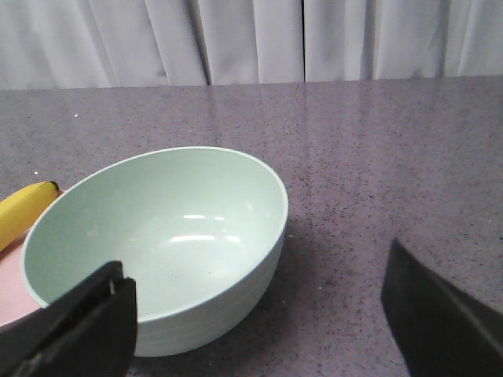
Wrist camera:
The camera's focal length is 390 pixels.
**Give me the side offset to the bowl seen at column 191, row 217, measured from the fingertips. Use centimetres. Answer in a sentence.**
The side-to-side move that centers the gripper on the bowl seen at column 191, row 217 is 6.4 centimetres left.

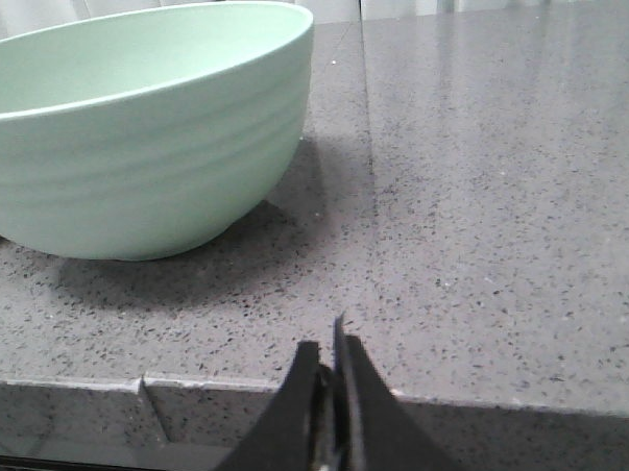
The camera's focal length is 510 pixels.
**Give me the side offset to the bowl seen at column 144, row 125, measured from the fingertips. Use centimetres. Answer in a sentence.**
The side-to-side move that centers the gripper on the bowl seen at column 144, row 125 is 6.4 centimetres left.

